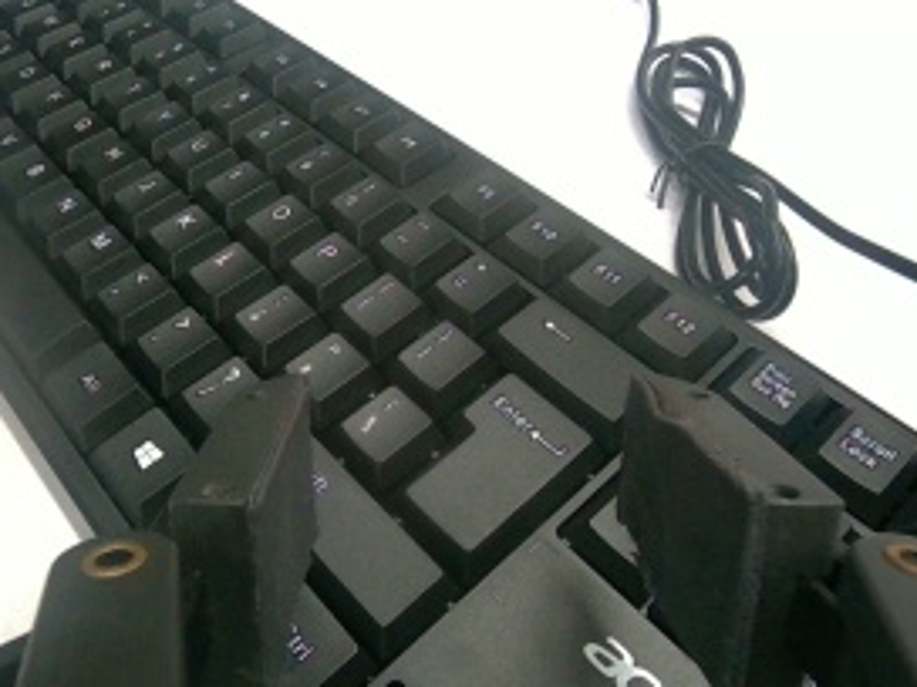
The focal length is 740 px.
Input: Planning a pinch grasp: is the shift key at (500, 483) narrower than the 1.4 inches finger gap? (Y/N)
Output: Y
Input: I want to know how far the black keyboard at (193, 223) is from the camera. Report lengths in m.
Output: 0.177 meters
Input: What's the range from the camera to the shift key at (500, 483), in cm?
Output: 13.3 centimeters
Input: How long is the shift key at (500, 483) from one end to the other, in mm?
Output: 35 millimeters
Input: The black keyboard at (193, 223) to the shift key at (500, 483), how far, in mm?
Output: 99 millimeters
